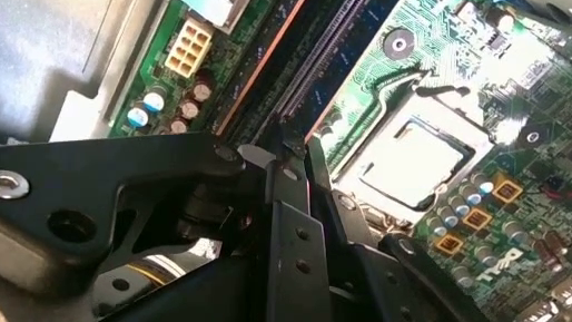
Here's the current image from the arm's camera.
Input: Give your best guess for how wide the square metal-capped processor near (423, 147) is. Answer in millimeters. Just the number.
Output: 55
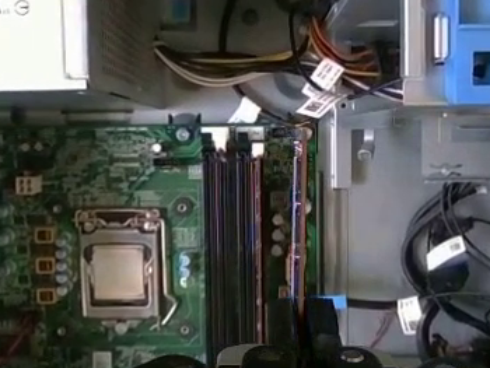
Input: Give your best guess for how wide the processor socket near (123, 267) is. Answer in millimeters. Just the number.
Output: 50
